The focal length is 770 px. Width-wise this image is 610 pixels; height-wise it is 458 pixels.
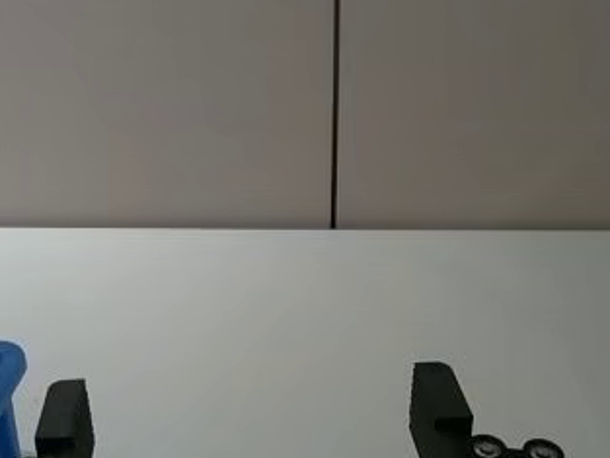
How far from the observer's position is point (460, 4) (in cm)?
53.1

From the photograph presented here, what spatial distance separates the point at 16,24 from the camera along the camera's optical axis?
0.541m

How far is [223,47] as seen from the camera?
547 millimetres

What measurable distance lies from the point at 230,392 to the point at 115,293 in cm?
13.4

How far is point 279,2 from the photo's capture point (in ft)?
1.749

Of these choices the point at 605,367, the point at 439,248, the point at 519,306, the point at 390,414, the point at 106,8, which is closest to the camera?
the point at 390,414

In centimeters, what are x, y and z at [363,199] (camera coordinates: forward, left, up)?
(59.8, -4.4, 2.3)

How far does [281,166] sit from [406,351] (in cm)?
19.1

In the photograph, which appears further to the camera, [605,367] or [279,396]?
[605,367]

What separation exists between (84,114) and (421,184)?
26.2 cm

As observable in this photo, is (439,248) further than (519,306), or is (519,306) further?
(439,248)

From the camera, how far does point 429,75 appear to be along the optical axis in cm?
55.3

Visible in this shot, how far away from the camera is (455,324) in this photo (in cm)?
48.5

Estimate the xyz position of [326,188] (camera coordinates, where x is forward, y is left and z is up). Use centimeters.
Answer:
(59.4, -1.5, 3.2)

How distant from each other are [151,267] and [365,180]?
0.175m

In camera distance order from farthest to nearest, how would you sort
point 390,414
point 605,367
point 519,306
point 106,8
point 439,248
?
point 439,248 → point 106,8 → point 519,306 → point 605,367 → point 390,414

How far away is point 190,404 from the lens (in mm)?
414

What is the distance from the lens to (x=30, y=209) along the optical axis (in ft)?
1.990

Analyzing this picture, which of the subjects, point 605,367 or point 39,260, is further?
point 39,260

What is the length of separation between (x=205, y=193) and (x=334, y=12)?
0.558 ft

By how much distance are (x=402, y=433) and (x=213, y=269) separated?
20.1 centimetres

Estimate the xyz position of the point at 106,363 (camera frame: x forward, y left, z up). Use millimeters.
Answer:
(444, 117, -79)

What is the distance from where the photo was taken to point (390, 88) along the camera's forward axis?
558 millimetres
